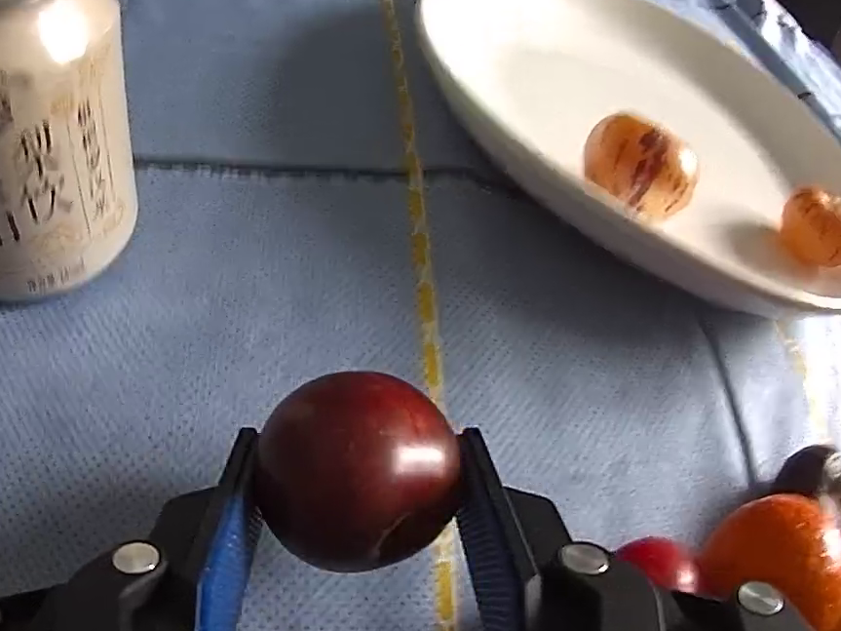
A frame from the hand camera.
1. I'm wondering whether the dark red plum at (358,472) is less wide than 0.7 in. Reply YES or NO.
NO
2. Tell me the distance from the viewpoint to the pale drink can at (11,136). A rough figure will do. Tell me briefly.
Its depth is about 4 in.
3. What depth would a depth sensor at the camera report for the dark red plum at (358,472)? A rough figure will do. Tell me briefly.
I'd say 4 in.
